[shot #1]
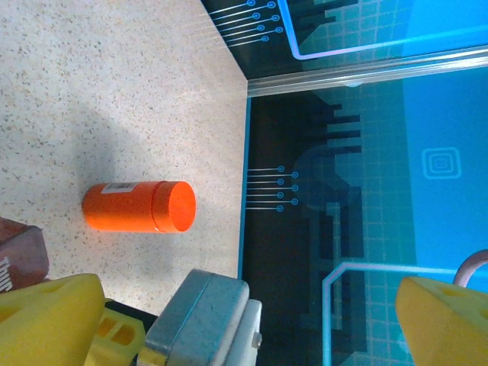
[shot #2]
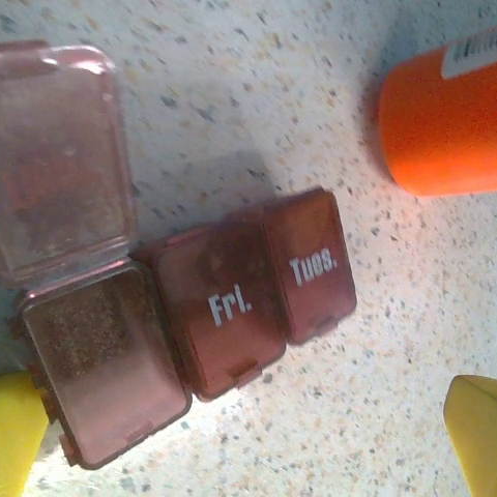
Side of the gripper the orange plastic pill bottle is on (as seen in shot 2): right
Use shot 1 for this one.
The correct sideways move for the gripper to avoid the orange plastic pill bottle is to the right.
